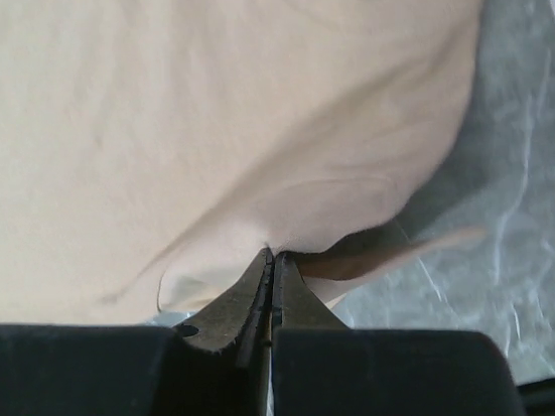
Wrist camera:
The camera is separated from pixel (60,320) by 13.6 in.
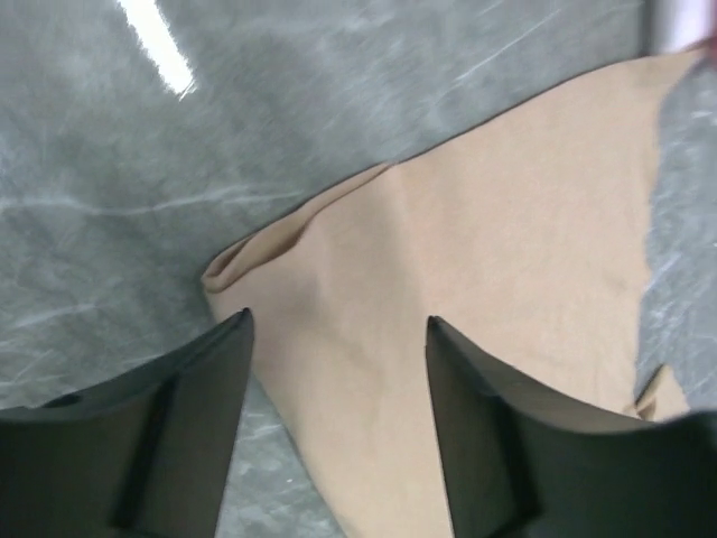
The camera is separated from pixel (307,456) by 10.5 in.
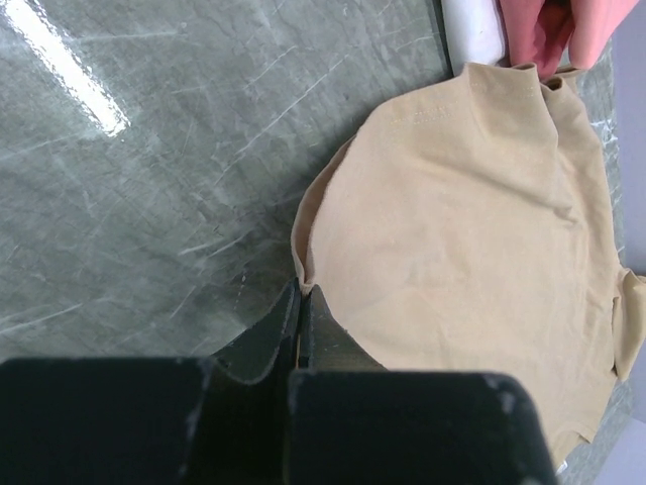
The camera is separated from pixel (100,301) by 7.2 in.
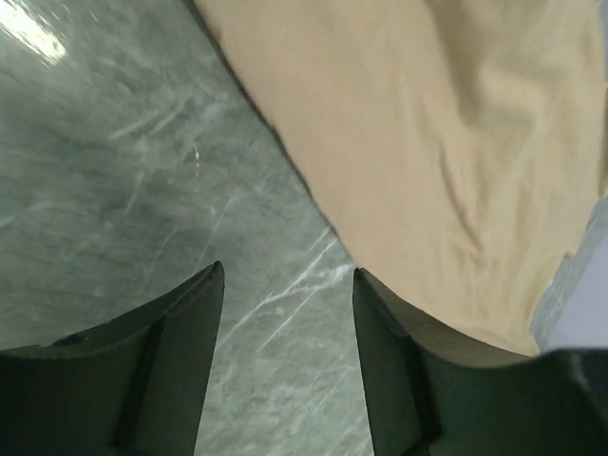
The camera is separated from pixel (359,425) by 14.6 in.
